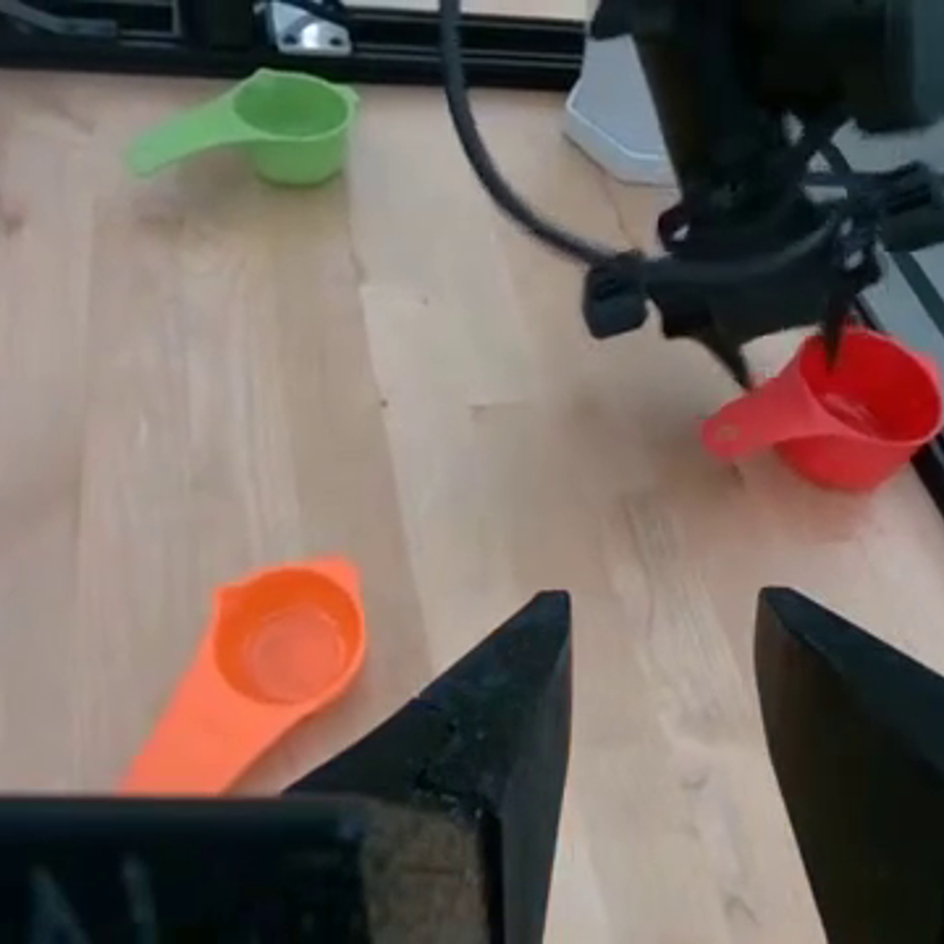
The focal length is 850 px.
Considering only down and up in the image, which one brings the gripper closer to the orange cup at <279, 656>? down
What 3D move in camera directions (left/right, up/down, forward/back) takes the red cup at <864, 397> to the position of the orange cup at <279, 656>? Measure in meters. left by 0.291, down by 0.121 and back by 0.144
